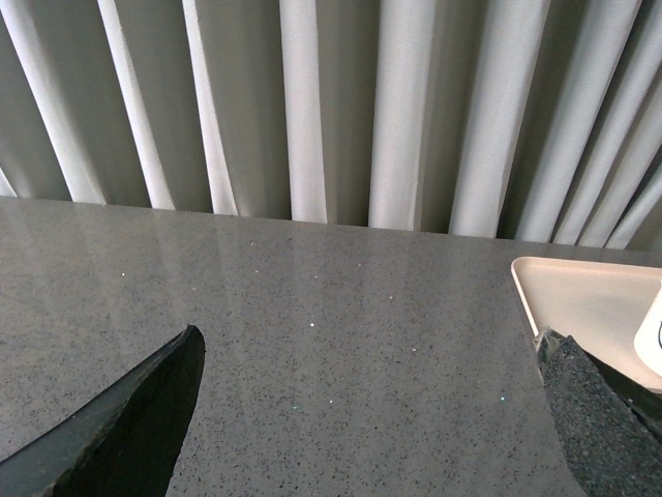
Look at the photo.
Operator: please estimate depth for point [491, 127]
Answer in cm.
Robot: From where the picture was taken, point [491, 127] is about 55.3 cm away.
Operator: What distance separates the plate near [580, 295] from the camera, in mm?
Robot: The plate near [580, 295] sits 525 mm from the camera.
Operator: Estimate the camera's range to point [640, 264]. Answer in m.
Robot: From the lens, point [640, 264] is about 0.591 m away.
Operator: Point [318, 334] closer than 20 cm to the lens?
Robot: no
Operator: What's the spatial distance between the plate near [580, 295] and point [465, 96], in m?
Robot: The segment joining the plate near [580, 295] and point [465, 96] has a length of 0.305 m.
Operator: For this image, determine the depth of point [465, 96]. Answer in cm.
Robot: Point [465, 96] lies at roughly 56.8 cm from the camera.
